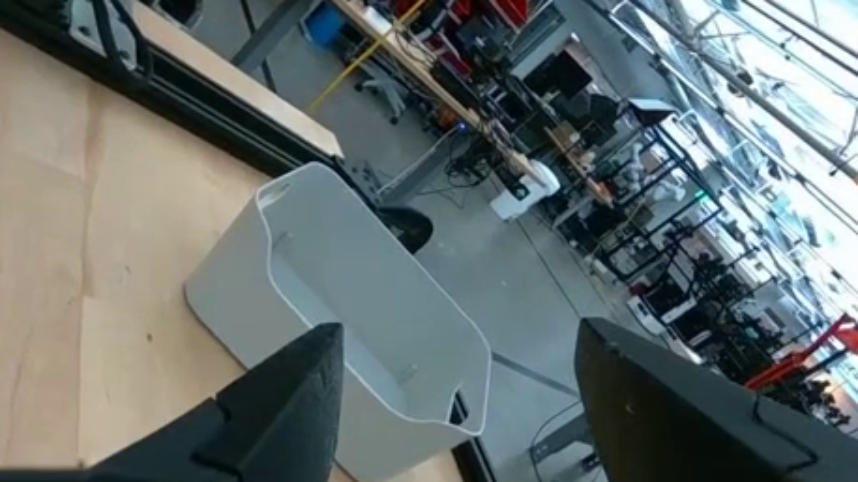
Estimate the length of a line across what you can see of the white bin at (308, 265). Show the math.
True size ≈ 18.3 cm
Edges: (239, 216), (456, 445)
Size in pixels = √((456 − 239)² + (445 − 216)²) = 315 px
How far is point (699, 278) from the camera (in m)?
4.211
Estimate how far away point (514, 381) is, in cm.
312.4
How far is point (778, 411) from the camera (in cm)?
6.9
